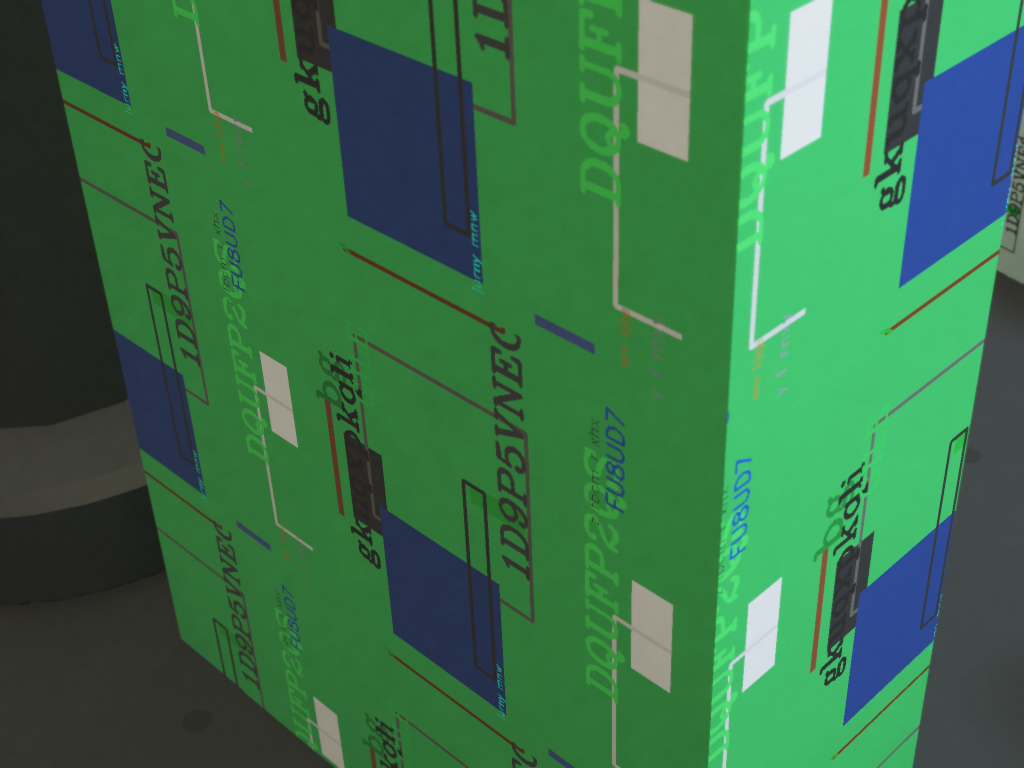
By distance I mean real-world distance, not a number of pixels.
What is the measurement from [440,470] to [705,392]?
0.067 meters

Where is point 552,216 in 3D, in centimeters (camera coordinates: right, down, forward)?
(0.5, -2.2, 20.4)

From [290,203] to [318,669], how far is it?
11.4 centimetres

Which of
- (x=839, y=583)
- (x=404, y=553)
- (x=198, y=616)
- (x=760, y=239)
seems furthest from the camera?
(x=198, y=616)

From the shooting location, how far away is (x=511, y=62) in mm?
197

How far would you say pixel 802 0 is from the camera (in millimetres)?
172

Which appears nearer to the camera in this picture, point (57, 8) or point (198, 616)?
point (57, 8)

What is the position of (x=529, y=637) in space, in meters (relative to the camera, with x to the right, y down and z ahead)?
(0.003, 0.041, 0.256)

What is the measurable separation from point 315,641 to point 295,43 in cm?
13.6

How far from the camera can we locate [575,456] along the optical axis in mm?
224

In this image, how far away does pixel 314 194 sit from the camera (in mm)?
244

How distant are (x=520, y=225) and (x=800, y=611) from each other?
0.075 metres

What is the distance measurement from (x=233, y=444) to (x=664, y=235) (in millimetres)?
139

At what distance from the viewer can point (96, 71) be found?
0.278 meters

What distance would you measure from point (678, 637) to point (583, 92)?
82 millimetres

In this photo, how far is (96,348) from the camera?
1.260 ft

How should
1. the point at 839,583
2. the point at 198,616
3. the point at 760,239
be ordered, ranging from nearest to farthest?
the point at 760,239 → the point at 839,583 → the point at 198,616

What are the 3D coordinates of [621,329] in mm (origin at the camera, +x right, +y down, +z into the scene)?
(14, -7, 204)

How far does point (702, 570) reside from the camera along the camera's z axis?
0.215m

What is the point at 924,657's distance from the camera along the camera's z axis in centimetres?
28.4

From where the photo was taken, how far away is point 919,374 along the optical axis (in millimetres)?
234

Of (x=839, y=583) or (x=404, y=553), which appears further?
(x=404, y=553)

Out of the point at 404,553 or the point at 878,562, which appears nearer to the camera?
the point at 878,562
